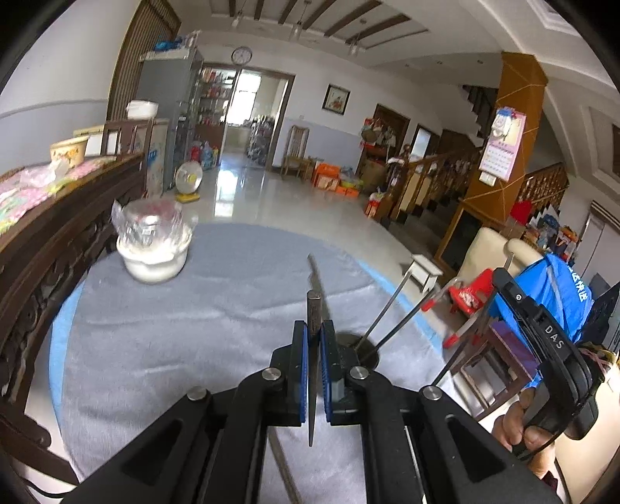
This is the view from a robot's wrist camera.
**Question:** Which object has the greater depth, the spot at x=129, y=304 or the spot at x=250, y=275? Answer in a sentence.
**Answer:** That would be the spot at x=250, y=275.

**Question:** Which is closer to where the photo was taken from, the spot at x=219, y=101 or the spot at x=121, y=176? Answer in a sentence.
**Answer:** The closer one is the spot at x=121, y=176.

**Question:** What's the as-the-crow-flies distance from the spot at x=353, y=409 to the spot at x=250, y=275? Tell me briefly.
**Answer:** Close to 0.520 m.

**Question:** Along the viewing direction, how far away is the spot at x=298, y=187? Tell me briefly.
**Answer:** Roughly 3.851 m.

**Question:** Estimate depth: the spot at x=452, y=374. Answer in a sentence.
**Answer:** The camera is 1.101 m from the spot at x=452, y=374.

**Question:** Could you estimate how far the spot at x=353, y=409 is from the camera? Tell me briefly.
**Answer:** 0.067 m from the camera.

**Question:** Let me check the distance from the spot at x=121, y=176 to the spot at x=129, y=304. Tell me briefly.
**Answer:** approx 0.461 m

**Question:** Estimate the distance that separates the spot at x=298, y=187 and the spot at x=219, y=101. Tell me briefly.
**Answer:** About 2.236 m, straight-line.

